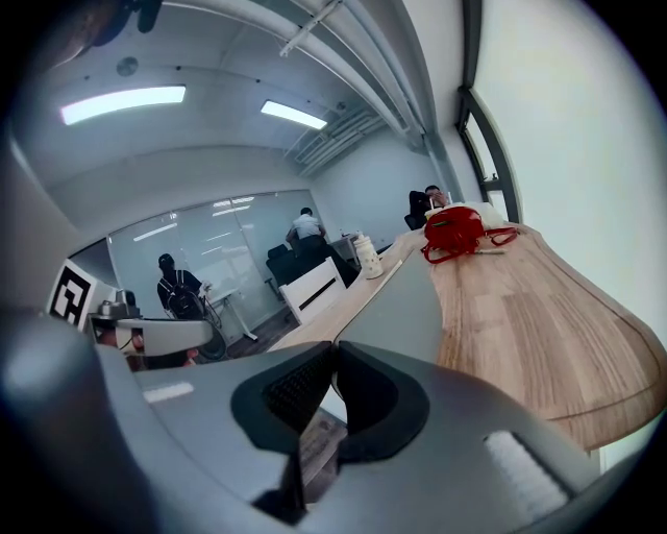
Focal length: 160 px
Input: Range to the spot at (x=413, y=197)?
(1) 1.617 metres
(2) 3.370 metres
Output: (1)
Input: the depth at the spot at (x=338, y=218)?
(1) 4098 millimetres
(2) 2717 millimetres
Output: (1)
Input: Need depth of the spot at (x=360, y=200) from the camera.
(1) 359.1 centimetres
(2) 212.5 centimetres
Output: (1)
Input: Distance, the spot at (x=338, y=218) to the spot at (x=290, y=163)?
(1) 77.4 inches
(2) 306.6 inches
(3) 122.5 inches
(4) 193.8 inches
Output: (1)
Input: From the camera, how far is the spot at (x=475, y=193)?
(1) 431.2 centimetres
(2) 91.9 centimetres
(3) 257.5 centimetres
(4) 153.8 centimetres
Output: (4)
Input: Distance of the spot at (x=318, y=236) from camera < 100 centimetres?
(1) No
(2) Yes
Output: (1)
